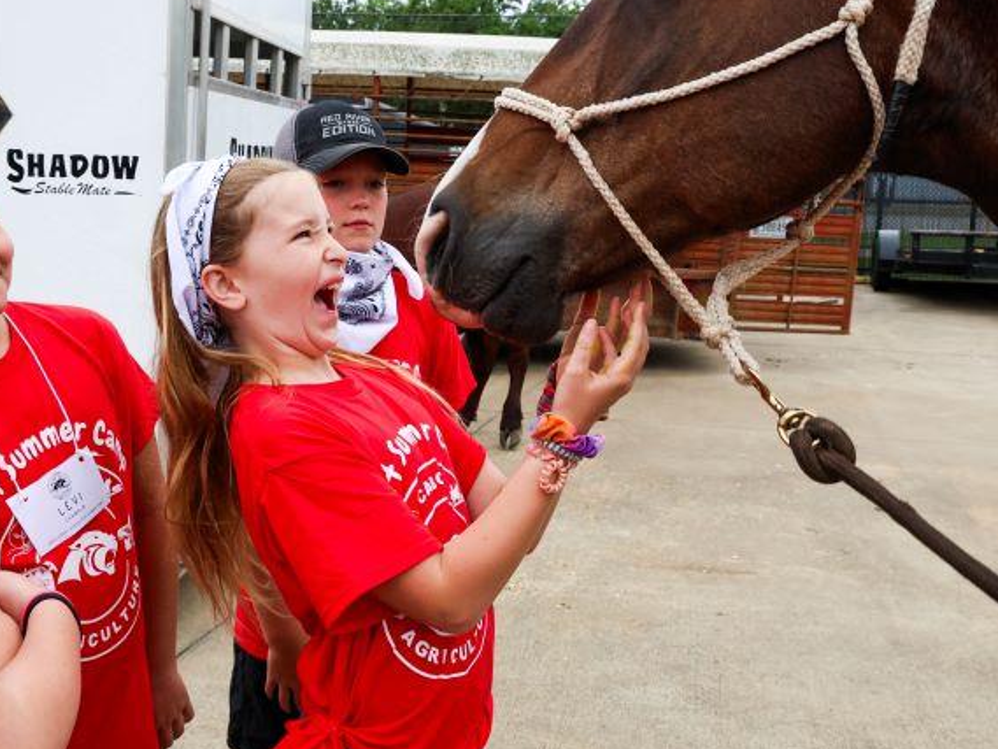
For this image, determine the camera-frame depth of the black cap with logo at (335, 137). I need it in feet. Close to 7.2 feet.
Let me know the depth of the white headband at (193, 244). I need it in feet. That's 4.8 feet.
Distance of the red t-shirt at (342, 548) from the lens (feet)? 4.2 feet or so.
